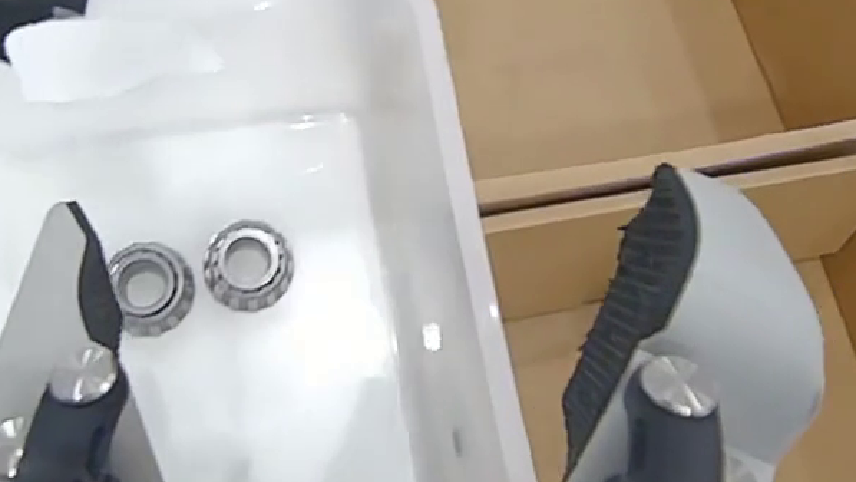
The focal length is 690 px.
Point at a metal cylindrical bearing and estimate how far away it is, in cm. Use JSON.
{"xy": [250, 258], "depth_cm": 29.7}
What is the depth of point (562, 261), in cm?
26.8
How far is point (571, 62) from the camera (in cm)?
34.1
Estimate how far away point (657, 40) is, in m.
0.35
